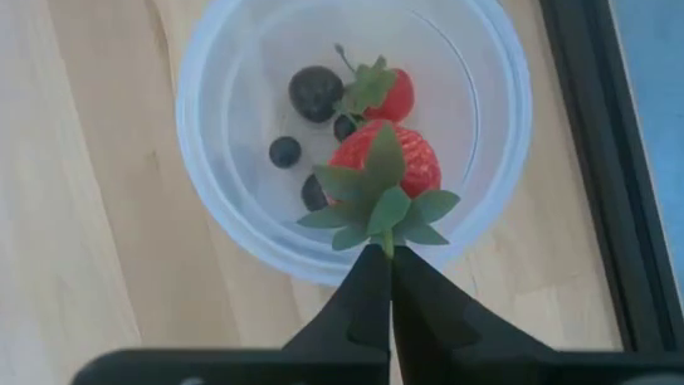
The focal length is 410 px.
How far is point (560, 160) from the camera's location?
0.680 feet

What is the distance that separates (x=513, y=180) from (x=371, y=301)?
2.79 inches

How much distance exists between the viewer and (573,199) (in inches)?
8.18

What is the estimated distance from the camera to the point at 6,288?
0.195 m

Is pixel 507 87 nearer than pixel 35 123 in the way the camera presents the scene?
Yes

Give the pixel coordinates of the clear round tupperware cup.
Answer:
(235, 167)

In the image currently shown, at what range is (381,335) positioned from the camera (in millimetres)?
62

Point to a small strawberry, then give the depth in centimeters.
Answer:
[389,94], 17.8 centimeters

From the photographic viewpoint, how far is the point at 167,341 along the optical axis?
19.9 cm

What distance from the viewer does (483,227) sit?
0.122 m

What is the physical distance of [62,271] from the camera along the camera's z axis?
196mm

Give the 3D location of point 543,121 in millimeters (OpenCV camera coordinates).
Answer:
(102, -36, 207)

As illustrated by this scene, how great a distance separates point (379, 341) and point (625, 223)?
19.2 cm

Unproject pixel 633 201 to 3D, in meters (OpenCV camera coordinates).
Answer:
(0.141, 0.005, 0.197)

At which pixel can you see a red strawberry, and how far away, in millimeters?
(389, 157), 103 millimeters

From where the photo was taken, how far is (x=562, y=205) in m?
0.208

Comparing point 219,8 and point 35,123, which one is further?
point 35,123

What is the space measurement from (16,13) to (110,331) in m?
0.159

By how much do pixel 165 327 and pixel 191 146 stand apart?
123 mm

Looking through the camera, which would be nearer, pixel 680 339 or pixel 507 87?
pixel 507 87
